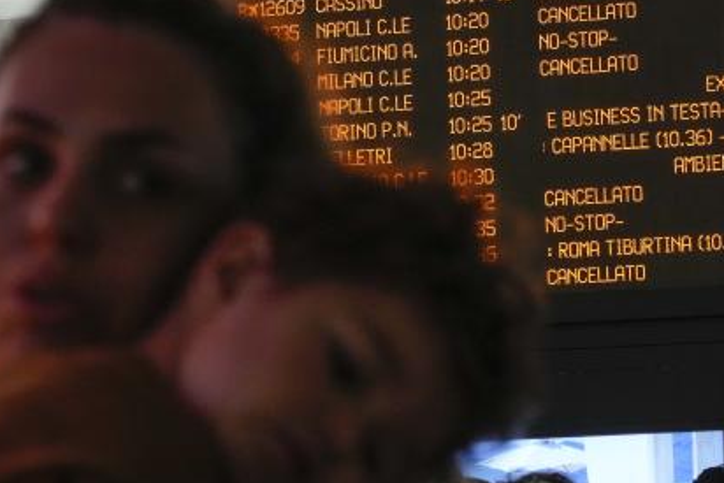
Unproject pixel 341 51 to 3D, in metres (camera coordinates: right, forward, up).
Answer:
(-0.06, 7.20, 0.57)

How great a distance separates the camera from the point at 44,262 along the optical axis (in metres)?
1.07

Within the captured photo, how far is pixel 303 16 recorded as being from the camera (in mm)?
7239

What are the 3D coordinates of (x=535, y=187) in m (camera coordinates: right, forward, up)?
(0.51, 7.02, 0.16)

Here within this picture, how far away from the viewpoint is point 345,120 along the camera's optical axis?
23.6 feet

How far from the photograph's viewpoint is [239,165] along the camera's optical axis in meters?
1.11

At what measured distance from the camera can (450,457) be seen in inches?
42.3

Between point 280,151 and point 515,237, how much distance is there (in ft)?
0.42

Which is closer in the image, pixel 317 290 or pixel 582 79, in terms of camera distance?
pixel 317 290

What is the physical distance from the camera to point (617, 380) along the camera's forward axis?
23.2 ft

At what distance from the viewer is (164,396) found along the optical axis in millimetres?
954

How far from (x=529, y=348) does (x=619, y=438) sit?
616cm

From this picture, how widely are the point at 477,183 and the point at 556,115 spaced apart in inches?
12.4

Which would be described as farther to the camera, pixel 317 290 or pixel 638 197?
pixel 638 197

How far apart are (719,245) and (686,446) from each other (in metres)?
0.69

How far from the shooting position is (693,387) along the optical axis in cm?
708

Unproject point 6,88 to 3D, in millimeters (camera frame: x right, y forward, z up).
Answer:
(-164, 1108, 70)

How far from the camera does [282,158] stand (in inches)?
44.8

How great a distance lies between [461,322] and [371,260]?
0.17ft

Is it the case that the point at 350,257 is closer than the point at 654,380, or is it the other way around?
the point at 350,257

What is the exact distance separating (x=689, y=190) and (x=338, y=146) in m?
1.05
